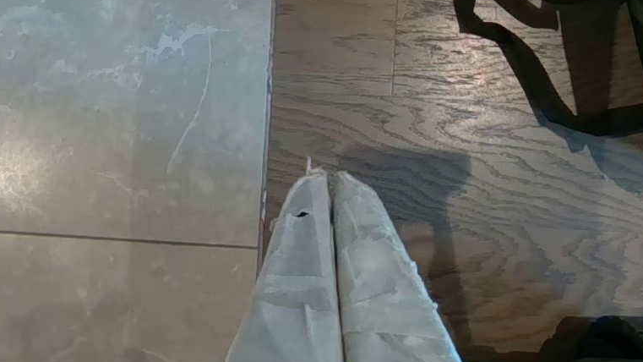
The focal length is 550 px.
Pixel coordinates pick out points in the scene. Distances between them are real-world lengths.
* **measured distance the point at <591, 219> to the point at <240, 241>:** 14.1 in
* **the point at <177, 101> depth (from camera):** 21.7 in
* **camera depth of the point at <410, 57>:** 22.3 in
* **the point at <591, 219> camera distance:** 22.6 in
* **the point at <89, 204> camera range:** 21.4 in
